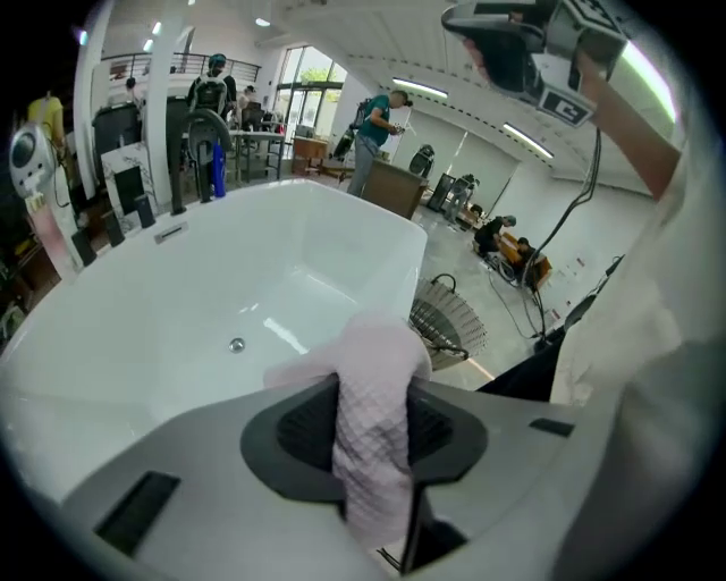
[INFO] basket (x, y): <448, 320>
